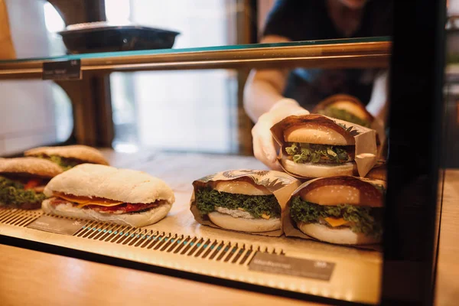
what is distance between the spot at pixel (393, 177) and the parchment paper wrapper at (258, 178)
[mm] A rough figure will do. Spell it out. two hundred twenty millimetres
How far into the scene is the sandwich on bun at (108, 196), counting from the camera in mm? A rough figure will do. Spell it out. eight hundred five millimetres
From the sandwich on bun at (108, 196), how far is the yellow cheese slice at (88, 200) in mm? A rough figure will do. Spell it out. thirty-seven millimetres
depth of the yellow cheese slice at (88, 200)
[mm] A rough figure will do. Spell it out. eight hundred twenty-five millimetres
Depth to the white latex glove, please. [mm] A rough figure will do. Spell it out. eight hundred eighteen millimetres
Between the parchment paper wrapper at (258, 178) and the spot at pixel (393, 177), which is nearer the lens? the spot at pixel (393, 177)
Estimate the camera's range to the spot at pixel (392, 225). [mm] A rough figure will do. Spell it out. five hundred eighty millimetres
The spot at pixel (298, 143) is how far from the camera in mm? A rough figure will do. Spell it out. eight hundred eight millimetres
